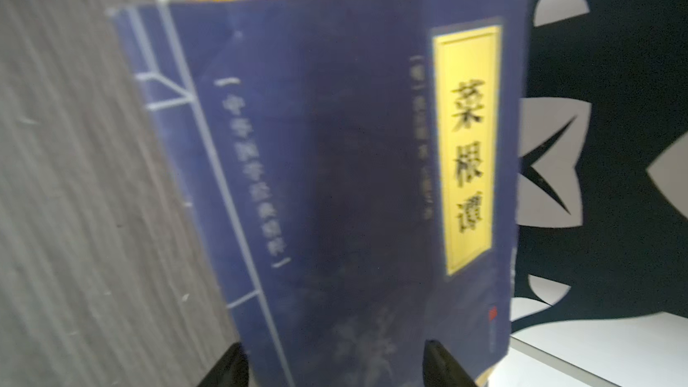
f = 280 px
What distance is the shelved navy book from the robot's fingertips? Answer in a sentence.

The gap is 75 mm.

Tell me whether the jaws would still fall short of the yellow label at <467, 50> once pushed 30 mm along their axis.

Yes.

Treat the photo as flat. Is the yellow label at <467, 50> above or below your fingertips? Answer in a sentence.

In the photo, the yellow label at <467, 50> is above the fingertips.

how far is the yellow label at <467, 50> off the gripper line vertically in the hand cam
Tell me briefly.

86 mm up in the tool frame.

